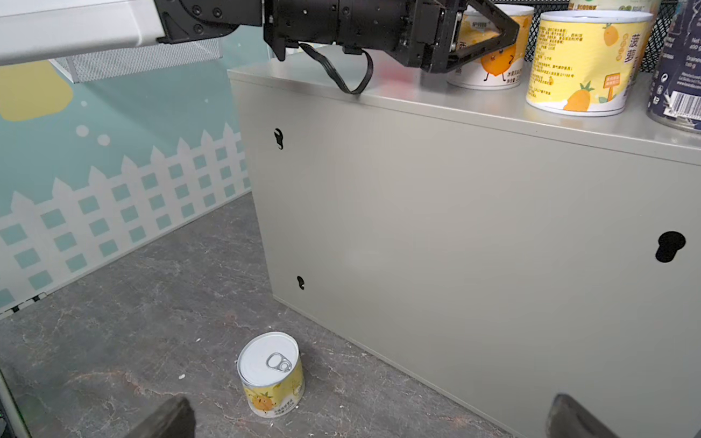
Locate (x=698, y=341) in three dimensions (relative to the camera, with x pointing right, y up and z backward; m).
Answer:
(0.259, -0.085, -0.256)

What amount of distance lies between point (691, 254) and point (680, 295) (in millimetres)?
32

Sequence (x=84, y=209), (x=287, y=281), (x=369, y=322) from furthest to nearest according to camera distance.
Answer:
(x=84, y=209), (x=287, y=281), (x=369, y=322)

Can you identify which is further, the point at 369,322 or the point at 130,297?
the point at 130,297

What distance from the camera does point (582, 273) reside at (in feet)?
0.940

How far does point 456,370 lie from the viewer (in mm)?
431

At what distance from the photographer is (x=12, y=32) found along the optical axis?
9.98 inches

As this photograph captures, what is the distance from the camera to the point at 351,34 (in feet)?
1.003

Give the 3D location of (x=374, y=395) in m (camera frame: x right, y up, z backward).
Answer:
(0.033, -0.217, -0.476)

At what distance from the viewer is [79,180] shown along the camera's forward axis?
2.400 ft

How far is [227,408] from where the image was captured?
477 mm

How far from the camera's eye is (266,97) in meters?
0.421

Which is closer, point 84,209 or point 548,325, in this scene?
point 548,325

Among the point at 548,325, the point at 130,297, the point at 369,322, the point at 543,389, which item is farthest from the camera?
the point at 130,297

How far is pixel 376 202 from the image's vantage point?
1.278 ft

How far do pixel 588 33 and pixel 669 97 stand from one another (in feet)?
0.227

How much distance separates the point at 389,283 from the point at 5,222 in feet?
2.270

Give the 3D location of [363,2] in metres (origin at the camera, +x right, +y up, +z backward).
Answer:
(0.012, 0.165, -0.293)

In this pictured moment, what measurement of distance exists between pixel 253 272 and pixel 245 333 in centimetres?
14.1

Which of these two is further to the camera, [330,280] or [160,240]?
[160,240]

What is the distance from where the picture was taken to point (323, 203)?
0.442 metres

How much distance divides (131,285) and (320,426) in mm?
449

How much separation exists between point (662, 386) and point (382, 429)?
28.9 cm
